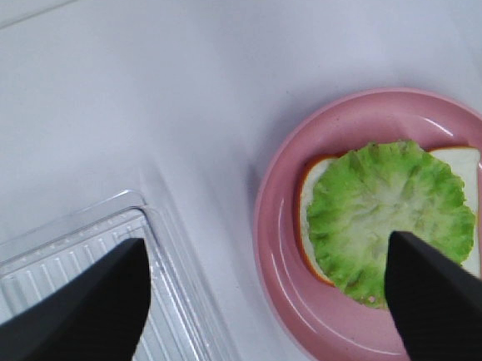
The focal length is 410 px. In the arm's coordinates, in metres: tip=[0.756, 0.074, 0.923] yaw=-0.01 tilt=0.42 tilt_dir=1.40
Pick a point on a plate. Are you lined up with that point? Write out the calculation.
Plate: pixel (348, 336)
Spot straight below the gripper: (240, 210)
Error right in the picture ≈ 0.081 m
Error up in the picture ≈ -0.090 m
Picture right, in the arm's axes = (cos(yaw), sin(yaw)) = (cos(-0.01), sin(-0.01)) = (1.000, -0.010)
Picture up, in the arm's axes = (-sin(yaw), cos(yaw)) = (0.010, 1.000)
Move = error right × picture right + error up × picture up = 0.081 × (1.000, -0.010) + (-0.090) × (0.010, 1.000) = (0.080, -0.091) m
Goal = tip + move = (0.756, 0.074) + (0.080, -0.091) = (0.836, -0.017) m
Distance to move = √(0.080² + (-0.091)²) = 0.121 m
Lined up (within 0.02 m)? 0.121 ≥ 0.02, so no
